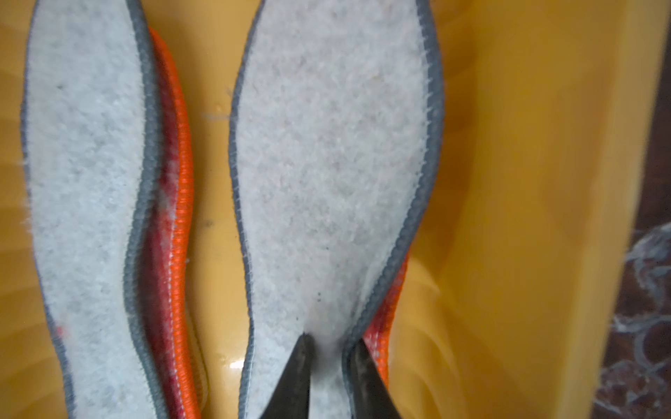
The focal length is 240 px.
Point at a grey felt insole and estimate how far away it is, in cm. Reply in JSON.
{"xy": [336, 117], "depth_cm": 7.9}
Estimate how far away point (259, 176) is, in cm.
9.3
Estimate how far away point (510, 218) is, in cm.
6.6
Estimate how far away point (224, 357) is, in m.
0.14
